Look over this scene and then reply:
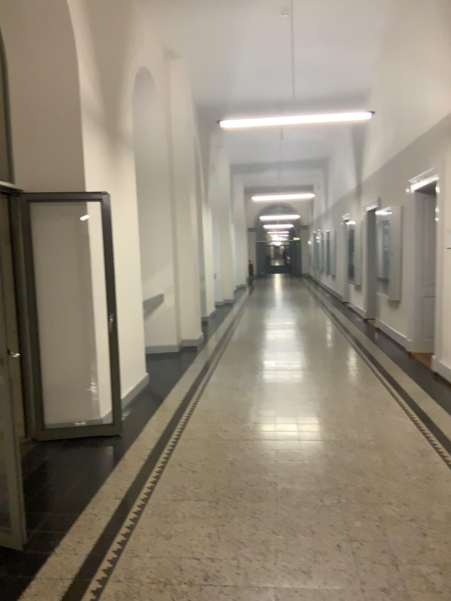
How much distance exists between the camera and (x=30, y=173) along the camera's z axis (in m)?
4.25

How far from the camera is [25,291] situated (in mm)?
4223

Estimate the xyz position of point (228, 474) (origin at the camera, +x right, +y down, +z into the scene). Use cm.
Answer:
(2, 127, 350)

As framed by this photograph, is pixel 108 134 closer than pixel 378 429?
No

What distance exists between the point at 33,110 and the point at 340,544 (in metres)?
3.96

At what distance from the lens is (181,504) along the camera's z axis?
310 cm

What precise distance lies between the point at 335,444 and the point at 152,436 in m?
1.50

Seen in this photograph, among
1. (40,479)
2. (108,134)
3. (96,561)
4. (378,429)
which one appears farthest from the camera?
(108,134)

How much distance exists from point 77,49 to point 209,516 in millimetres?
3925

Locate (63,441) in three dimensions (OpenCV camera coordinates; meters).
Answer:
(-1.34, 1.23, 4.16)

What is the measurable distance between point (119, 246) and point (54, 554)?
3.00m

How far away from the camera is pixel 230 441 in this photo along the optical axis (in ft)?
13.4

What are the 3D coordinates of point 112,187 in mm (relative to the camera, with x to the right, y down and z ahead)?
(-1090, -1035, 4867)

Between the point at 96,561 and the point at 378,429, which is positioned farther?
the point at 378,429

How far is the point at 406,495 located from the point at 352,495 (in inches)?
13.3

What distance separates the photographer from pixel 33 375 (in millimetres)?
4348

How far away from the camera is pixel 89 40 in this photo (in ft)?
14.7

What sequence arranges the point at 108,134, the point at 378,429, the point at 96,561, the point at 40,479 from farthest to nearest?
the point at 108,134, the point at 378,429, the point at 40,479, the point at 96,561

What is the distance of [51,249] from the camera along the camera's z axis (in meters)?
4.34

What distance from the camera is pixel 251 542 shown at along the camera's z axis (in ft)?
8.82

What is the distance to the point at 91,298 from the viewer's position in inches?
173

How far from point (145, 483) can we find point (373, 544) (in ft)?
5.03
